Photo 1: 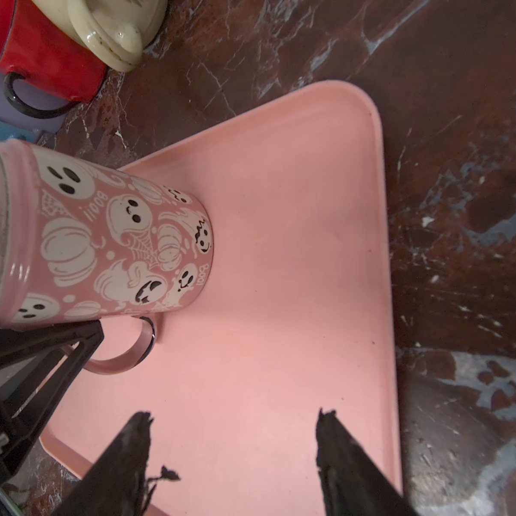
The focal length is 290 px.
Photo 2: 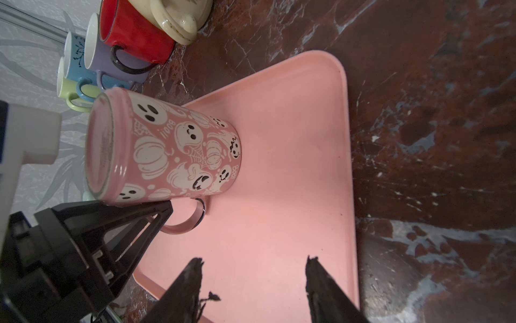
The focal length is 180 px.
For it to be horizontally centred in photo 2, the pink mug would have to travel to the right.
